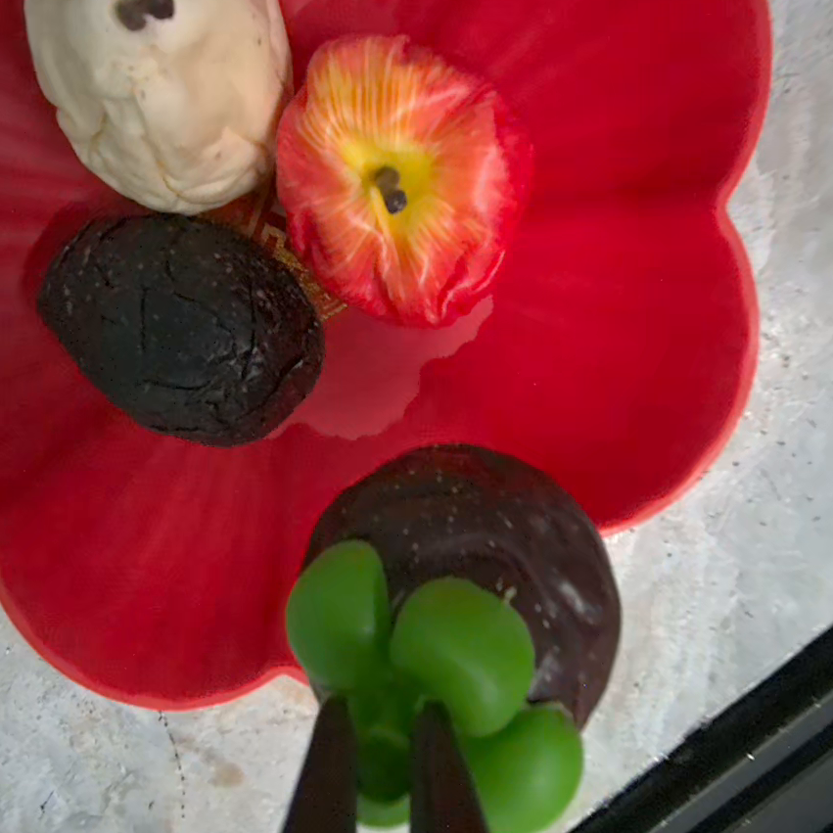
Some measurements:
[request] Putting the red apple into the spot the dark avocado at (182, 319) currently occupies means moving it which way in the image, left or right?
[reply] left
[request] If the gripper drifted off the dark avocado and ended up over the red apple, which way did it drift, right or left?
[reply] right
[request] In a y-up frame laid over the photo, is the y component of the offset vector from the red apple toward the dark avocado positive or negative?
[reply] negative
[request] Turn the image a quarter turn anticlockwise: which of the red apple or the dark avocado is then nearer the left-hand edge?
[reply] the red apple
